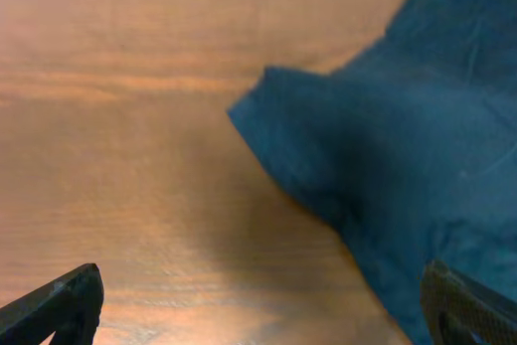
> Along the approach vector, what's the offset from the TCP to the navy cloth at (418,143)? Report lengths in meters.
0.148 m forward.
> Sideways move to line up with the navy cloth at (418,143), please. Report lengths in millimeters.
115 mm to the right, more or less.
